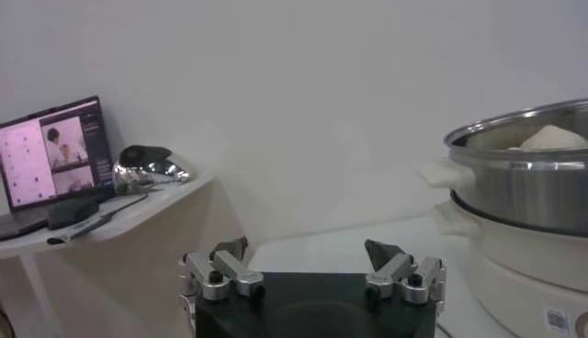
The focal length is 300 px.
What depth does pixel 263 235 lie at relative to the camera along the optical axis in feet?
2.547

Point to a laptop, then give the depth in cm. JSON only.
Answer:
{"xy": [53, 152], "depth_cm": 79.6}

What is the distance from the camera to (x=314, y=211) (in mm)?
739

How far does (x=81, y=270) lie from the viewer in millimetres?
904

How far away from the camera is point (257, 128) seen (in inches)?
28.54

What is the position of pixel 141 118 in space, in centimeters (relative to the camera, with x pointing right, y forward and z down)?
(-39.5, 77.5, -13.5)

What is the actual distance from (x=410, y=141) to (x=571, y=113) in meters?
0.289

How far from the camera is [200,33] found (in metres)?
0.709

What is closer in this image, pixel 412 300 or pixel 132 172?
pixel 412 300

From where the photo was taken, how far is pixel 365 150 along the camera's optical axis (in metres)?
0.691

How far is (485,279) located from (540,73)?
0.490 m

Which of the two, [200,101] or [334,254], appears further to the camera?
[200,101]

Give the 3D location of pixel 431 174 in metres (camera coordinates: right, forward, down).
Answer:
(0.153, 0.340, 0.004)

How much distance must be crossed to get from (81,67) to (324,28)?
638 millimetres

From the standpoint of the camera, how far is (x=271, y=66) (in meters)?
0.693

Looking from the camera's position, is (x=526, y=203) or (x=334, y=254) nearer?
(x=526, y=203)

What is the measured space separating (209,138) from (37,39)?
1.770 feet

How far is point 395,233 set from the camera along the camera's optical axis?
641 millimetres
